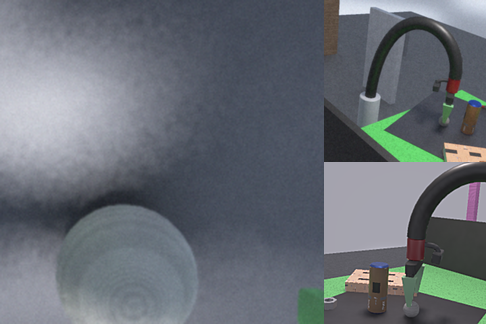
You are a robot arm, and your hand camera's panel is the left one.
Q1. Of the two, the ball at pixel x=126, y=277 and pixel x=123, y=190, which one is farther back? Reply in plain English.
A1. Out of the ball at pixel x=126, y=277 and pixel x=123, y=190, the one further from the camera is pixel x=123, y=190.

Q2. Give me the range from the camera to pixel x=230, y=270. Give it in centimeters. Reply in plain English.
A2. The range from the camera to pixel x=230, y=270 is 17.1 centimetres.

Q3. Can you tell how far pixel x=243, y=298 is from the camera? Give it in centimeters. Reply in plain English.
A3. The range from the camera to pixel x=243, y=298 is 17.4 centimetres.

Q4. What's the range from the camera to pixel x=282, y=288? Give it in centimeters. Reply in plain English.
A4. Pixel x=282, y=288 appears at a camera distance of 17.6 centimetres.

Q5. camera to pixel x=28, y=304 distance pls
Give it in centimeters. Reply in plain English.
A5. The z-distance from the camera to pixel x=28, y=304 is 16.0 centimetres.

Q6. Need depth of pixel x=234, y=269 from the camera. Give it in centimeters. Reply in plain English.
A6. The picture puts pixel x=234, y=269 at a depth of 17.2 centimetres.

